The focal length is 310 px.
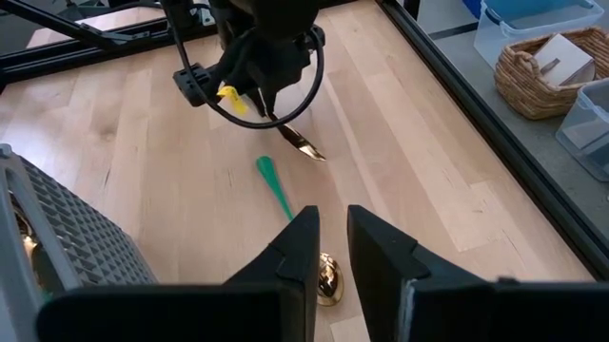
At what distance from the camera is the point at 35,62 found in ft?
1.885

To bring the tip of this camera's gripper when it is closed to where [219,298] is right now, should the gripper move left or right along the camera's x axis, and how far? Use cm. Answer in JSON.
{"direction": "left", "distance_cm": 2.0}

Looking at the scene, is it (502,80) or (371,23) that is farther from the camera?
(502,80)

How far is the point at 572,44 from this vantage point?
1314 millimetres

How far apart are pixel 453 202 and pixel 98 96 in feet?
1.844

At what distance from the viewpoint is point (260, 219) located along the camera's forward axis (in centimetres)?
35.2

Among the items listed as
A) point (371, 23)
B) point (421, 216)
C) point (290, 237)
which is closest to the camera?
point (290, 237)

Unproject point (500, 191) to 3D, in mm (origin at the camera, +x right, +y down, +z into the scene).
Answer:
(216, 24, 338)

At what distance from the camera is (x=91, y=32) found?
547 mm

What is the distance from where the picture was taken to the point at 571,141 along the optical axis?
1.285m

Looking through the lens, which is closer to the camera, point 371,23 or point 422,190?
point 422,190

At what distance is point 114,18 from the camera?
0.658 metres

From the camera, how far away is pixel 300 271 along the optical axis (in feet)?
0.207

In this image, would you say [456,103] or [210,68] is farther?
[456,103]

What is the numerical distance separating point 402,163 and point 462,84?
15.1 centimetres

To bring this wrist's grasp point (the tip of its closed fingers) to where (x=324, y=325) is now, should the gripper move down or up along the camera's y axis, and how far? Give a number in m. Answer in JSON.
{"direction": "down", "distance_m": 0.124}

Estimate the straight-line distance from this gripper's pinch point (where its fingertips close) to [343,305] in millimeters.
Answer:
214

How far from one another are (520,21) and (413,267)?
6.943 feet

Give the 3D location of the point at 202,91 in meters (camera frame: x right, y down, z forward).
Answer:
(-0.103, -0.080, 0.319)

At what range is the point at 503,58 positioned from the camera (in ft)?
4.575

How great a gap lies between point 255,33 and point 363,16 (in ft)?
1.111

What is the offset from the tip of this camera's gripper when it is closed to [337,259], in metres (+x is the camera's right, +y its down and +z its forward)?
(0.025, 0.073, 0.208)

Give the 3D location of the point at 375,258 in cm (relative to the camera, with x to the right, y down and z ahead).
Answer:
(1.8, 2.2, 7.6)

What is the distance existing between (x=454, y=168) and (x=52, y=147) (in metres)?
0.559

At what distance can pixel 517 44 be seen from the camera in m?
1.385

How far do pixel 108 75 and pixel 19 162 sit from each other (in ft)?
1.306

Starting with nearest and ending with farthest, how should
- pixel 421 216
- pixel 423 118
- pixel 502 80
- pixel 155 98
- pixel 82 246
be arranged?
pixel 82 246
pixel 421 216
pixel 423 118
pixel 155 98
pixel 502 80
